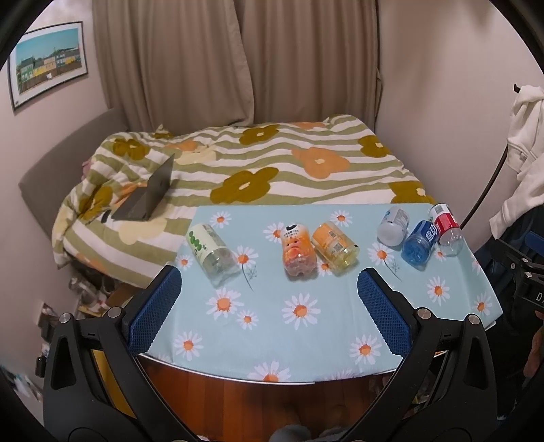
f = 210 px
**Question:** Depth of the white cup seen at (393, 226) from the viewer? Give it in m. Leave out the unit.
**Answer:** 0.369

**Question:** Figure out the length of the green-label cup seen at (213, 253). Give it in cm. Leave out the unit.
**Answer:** 12.1

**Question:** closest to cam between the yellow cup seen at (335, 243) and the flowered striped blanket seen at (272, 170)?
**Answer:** yellow cup

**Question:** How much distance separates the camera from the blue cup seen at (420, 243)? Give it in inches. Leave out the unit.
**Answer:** 12.8

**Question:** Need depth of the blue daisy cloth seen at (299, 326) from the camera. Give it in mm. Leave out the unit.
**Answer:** 296

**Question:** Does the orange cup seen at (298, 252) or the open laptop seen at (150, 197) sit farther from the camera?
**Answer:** open laptop

